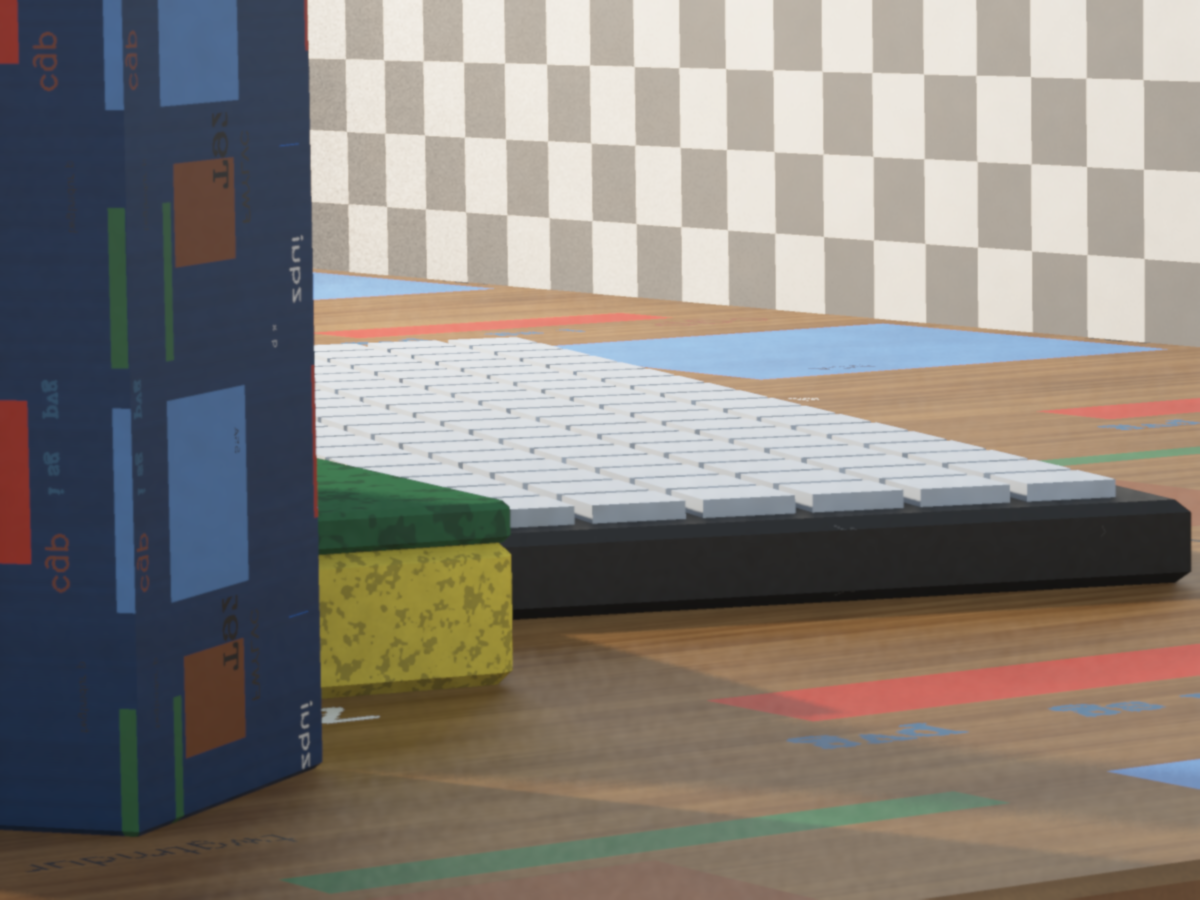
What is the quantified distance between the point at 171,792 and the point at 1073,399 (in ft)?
1.932

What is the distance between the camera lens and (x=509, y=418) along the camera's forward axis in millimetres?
1016

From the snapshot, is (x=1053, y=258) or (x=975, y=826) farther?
(x=1053, y=258)

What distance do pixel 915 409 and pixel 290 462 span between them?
1.720ft

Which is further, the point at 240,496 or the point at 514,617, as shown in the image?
the point at 514,617

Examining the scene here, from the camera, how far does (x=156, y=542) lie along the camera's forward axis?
2.147 feet

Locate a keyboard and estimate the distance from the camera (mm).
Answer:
[722,487], 889 mm

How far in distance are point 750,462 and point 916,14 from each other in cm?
54.6

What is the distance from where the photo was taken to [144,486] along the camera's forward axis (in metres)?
0.651

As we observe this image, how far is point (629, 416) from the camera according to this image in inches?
40.29

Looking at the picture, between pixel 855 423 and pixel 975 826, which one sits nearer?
pixel 975 826

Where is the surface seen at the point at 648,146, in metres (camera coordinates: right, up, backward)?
(0.014, 0.089, -1.565)

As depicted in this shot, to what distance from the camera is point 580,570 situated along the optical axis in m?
0.852

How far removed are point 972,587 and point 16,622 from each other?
0.256m

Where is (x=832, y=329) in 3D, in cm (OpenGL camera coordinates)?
(6.3, 3.3, -144.1)

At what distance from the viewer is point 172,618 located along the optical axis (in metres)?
0.659

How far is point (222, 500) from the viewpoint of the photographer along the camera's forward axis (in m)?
0.673

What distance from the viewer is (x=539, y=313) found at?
151.5cm
